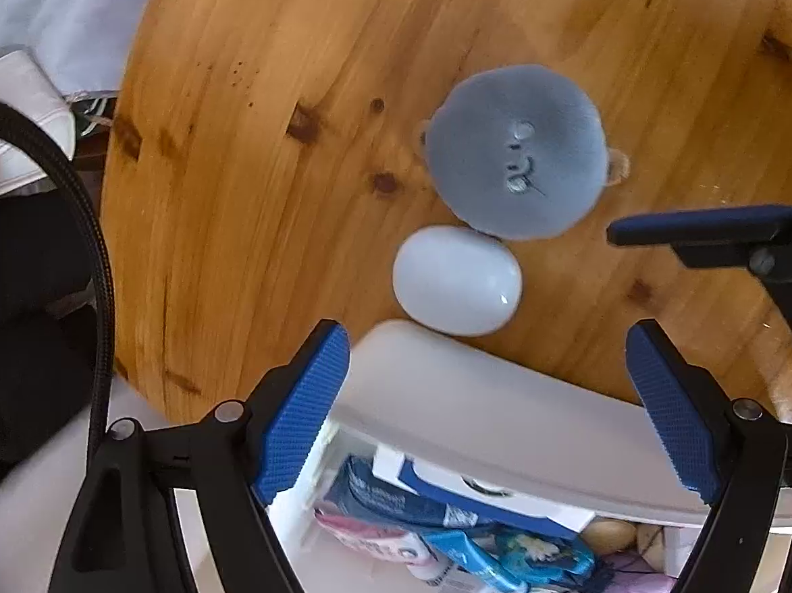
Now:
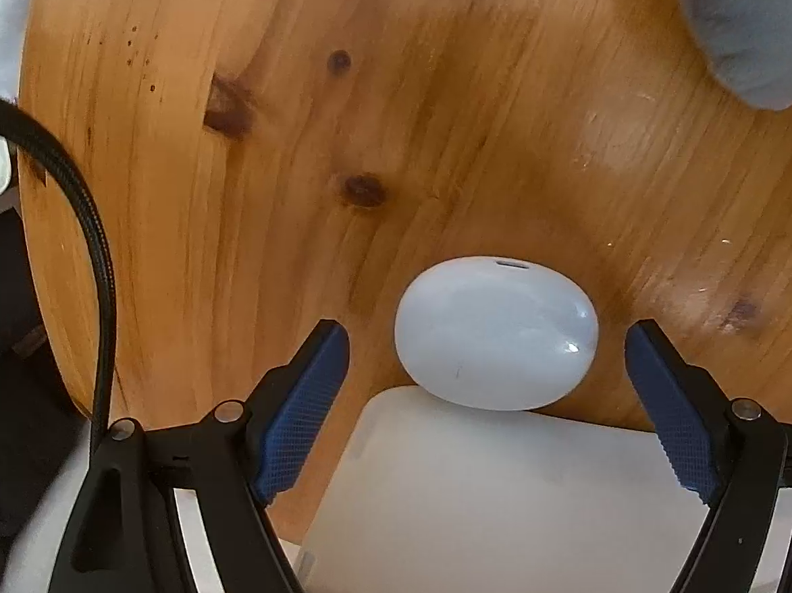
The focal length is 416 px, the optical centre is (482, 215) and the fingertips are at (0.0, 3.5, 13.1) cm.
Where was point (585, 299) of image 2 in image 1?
[516, 264]
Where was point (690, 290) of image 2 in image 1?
[595, 267]
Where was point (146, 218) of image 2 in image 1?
[224, 196]
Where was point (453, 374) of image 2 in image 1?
[428, 310]
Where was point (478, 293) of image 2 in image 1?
[447, 254]
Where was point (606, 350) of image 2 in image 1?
[529, 305]
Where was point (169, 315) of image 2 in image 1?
[231, 269]
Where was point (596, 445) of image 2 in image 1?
[545, 384]
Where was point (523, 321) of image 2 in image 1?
[474, 277]
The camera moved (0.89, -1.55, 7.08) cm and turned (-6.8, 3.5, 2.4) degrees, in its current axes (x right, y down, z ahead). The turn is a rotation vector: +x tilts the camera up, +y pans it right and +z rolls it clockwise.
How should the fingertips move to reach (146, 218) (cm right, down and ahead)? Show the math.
Match in image 1: (224, 196)
Lens distortion: too large to triangulate
Depth by eye: about 13.1 cm
Right of the camera: about -14.1 cm
Down from the camera: about 0.1 cm
From the fingertips = (right, down, depth) - fingertips = (-14.1, 0.1, 13.1) - (0.0, 3.5, 13.1) = (-14.1, -3.4, 0.0) cm
Is that point where the fingertips would close? no
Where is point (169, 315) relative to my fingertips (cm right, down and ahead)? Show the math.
Match in image 1: (231, 269)
Lens distortion: too large to triangulate
Depth by eye: about 14.8 cm
Right of the camera: about -14.6 cm
Down from the camera: about 4.7 cm
From the fingertips = (right, down, depth) - fingertips = (-14.6, 4.7, 14.8) - (0.0, 3.5, 13.1) = (-14.6, 1.2, 1.7) cm
Is that point where the fingertips would close? no
